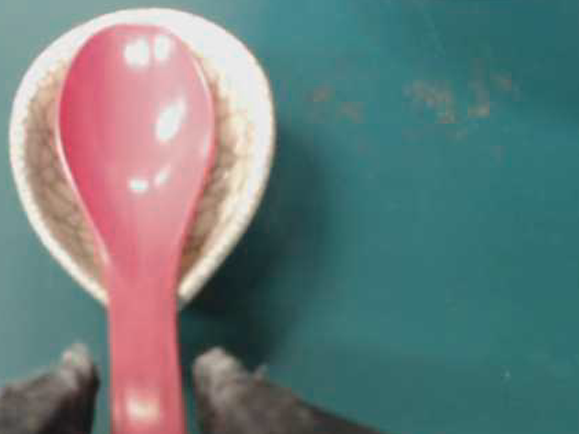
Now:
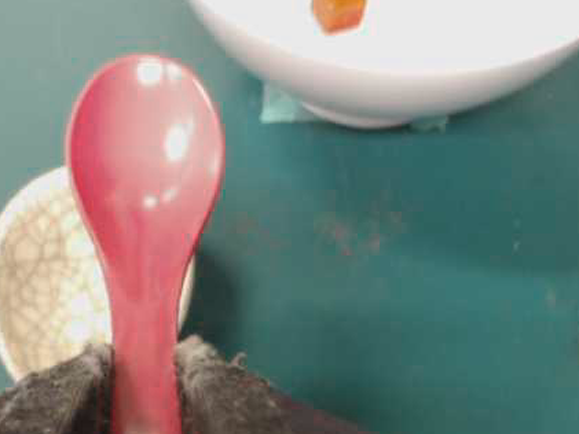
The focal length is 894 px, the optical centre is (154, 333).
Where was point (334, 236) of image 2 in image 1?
[432, 103]
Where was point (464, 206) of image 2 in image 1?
out of view
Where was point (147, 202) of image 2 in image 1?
moved
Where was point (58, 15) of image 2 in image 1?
out of view
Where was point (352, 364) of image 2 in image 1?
[468, 246]
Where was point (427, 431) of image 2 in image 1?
[568, 321]
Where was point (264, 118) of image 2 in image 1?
out of view
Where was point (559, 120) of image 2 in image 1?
out of view
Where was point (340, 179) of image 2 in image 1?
[433, 39]
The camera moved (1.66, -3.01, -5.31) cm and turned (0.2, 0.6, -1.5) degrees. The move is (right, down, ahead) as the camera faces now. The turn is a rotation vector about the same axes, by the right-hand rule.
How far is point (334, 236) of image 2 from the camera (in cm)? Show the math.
Match in image 1: (432, 103)
Lens distortion: small
With the camera's turn undone = (432, 103) rotated by (-0.2, -0.6, 1.5) degrees = (427, 114)
Parallax in y = 114 - 236 = -122 px
Pixels from centre = 114 - 333 = -219 px
Depth = (focal length * move down - pixels from centre * move ahead) / parallax = (894 * (-3.01) - (-219) * (-5.31)) / (-122) = (-2690.94 - 1162.89) / (-122) = -3853.83 / (-122) = 31.6 cm
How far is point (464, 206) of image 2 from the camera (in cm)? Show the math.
Match in image 1: out of view, so can't triangulate
Estimated depth ≈ 31.6 cm
